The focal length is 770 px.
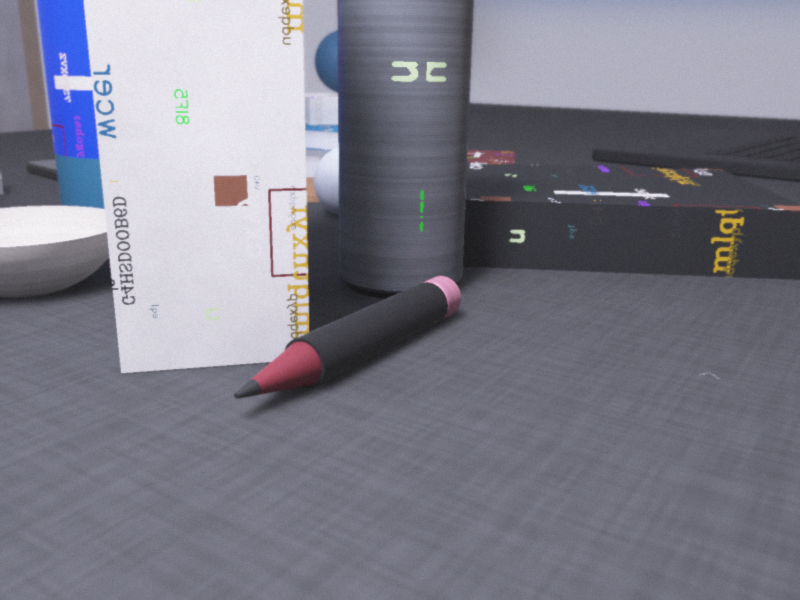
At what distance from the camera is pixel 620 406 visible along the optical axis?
0.219 metres

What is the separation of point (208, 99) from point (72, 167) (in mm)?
234

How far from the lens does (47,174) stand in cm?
59.3

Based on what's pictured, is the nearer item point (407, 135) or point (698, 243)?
point (407, 135)

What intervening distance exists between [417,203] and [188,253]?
0.100 meters

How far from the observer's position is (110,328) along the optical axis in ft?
0.898

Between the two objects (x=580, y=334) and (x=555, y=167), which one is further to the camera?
(x=555, y=167)

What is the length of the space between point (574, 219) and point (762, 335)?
10.3 cm

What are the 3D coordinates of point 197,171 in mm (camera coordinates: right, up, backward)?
(-58, 37, -221)

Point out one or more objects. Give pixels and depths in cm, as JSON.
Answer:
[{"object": "marker", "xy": [355, 338], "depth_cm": 23.4}]

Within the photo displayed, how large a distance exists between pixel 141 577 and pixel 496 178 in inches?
12.47

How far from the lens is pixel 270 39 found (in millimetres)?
216

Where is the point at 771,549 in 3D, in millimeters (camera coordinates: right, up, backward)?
(75, -51, -155)

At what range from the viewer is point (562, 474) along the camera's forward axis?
0.182 metres

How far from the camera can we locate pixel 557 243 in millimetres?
356

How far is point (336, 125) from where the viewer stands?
0.673 meters

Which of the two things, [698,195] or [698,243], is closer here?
[698,243]

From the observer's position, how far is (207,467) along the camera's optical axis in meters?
0.183
